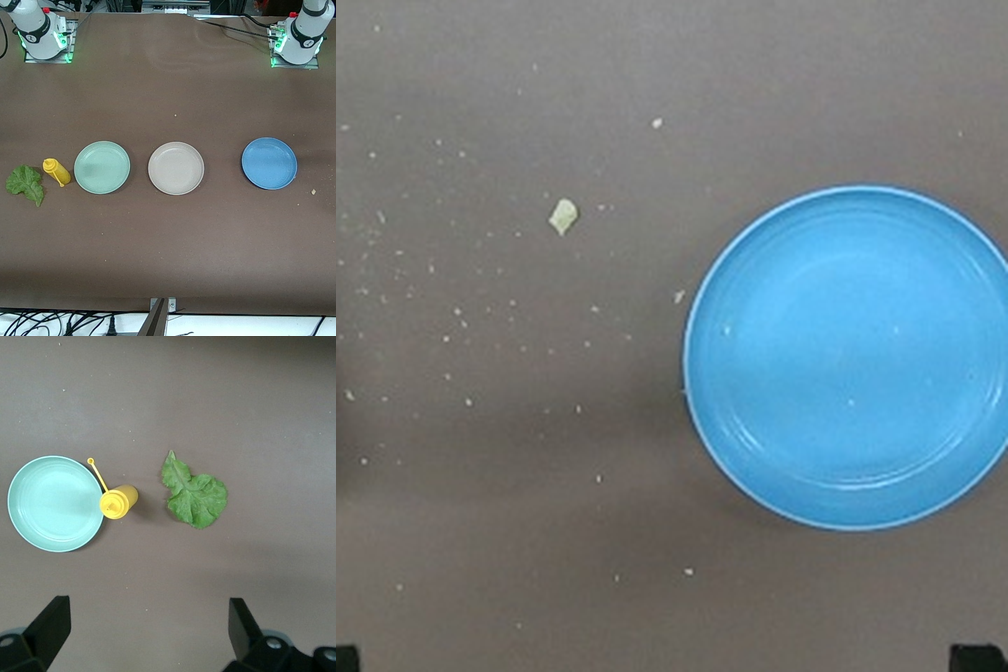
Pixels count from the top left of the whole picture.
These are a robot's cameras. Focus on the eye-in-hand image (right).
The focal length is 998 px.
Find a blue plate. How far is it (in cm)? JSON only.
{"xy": [855, 357], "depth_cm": 57.8}
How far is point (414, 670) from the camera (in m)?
0.607
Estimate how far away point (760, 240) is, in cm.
56.4
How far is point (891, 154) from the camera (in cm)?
57.0
